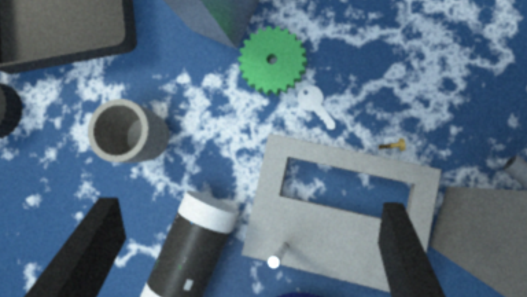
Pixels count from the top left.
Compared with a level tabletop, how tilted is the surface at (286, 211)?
Around 0 deg
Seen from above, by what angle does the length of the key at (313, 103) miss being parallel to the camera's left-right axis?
Around 45 deg
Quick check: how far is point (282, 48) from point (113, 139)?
Around 5.9 inches
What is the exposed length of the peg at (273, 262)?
Around 2.4 inches
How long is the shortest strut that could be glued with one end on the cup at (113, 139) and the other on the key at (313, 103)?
Around 4.2 inches
